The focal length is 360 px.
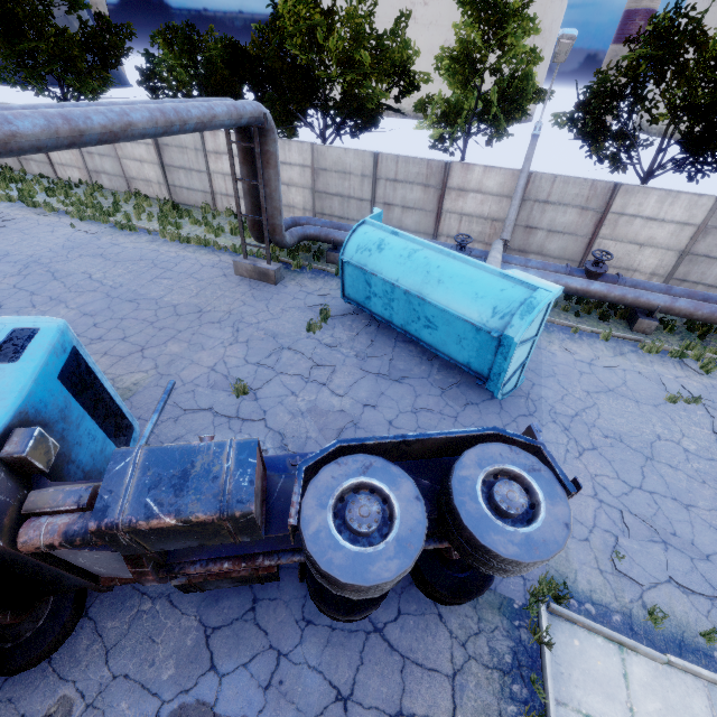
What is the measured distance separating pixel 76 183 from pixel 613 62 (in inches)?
2710

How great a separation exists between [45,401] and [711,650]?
9.58 meters

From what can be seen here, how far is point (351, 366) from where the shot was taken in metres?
9.51

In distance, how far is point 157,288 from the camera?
482 inches

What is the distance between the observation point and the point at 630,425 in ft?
27.8

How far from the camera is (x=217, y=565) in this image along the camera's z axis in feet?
14.0

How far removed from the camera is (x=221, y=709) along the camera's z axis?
4348 millimetres

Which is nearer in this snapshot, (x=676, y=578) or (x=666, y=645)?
(x=666, y=645)

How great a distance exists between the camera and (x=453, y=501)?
12.2ft

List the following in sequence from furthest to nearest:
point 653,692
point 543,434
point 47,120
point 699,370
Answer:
point 699,370, point 543,434, point 47,120, point 653,692

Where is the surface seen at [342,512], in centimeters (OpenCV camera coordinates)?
(-17, 159, 371)

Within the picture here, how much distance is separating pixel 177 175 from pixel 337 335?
14.7 m

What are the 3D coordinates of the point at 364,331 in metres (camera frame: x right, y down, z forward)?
(0.19, -0.83, 10.87)

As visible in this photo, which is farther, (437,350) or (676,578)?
(437,350)

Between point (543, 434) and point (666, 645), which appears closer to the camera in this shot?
point (666, 645)

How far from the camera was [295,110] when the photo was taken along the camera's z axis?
62.8 feet

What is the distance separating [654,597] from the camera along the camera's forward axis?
5.59 metres

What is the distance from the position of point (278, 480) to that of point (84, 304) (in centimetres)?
1071

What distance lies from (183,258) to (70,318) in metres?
4.88

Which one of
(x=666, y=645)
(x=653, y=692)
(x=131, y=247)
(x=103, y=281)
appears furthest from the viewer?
(x=131, y=247)

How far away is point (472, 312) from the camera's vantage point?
7945 millimetres

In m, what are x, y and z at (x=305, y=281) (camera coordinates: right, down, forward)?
(-1.95, -2.81, 13.12)

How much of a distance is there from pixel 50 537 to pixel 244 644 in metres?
2.92
